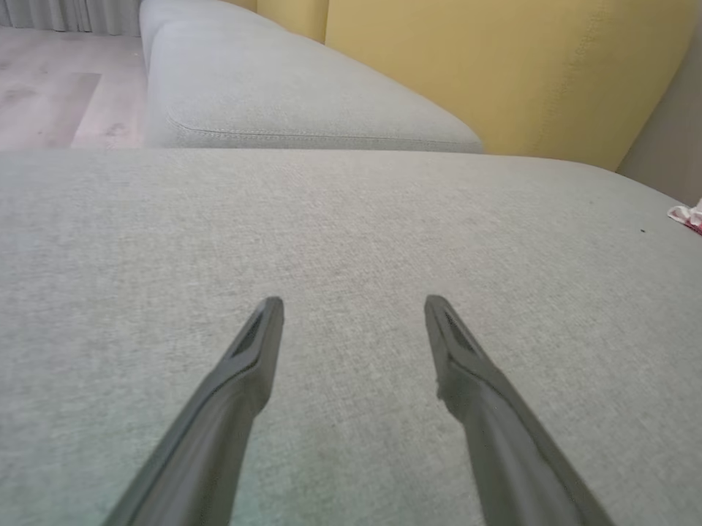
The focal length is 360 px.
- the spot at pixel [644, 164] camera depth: 29.0 inches
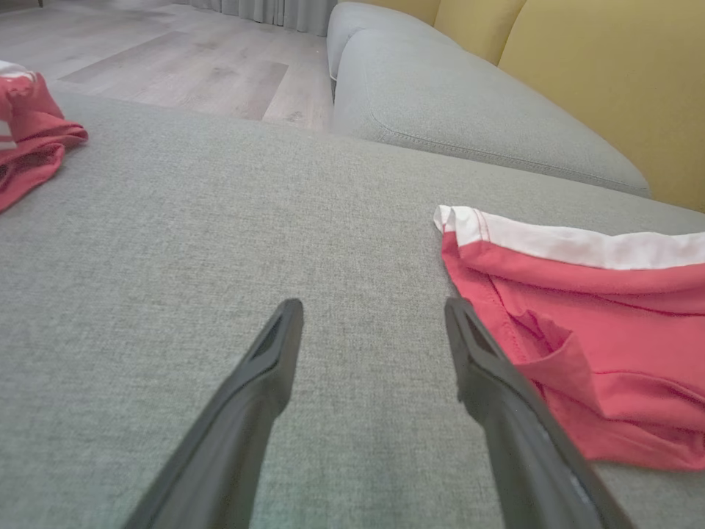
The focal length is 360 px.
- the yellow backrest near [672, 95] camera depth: 25.8 inches
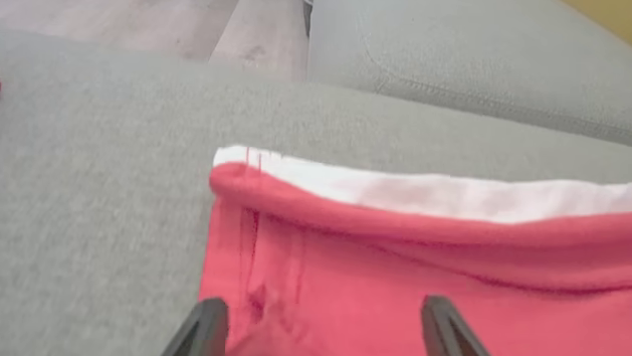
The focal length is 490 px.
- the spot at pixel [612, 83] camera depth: 24.5 inches
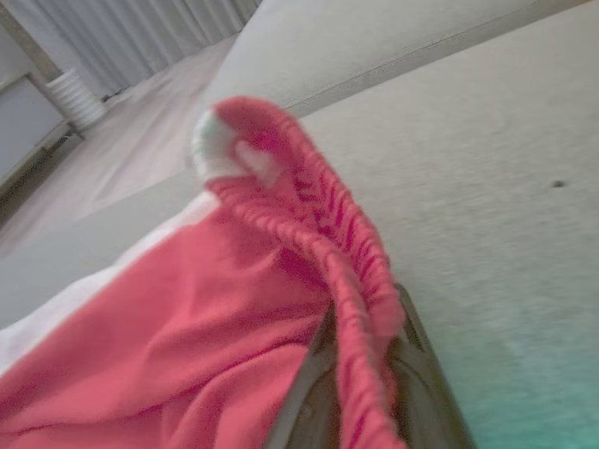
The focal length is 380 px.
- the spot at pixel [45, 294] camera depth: 11.4 inches
